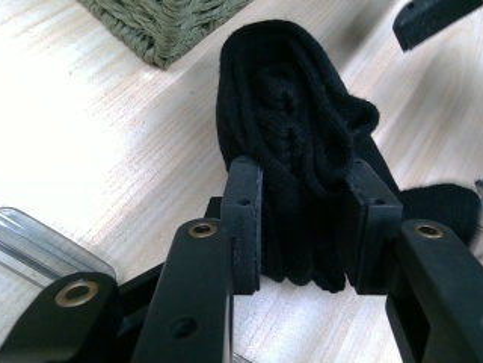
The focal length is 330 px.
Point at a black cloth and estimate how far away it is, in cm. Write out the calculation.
Location: (293, 123)
Edge pixels: (263, 22), (334, 237)
Apparent size = √((334 - 263)² + (237 - 22)²) = 226 px
Actual size ≈ 6.7 cm
Depth = focal length · actual size / apparent size = 330 · 6.7 / 226 = 9.8 cm
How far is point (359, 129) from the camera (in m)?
0.096
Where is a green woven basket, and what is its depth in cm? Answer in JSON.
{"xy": [162, 26], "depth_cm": 12.1}
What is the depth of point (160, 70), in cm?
14.5
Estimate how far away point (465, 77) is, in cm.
23.4
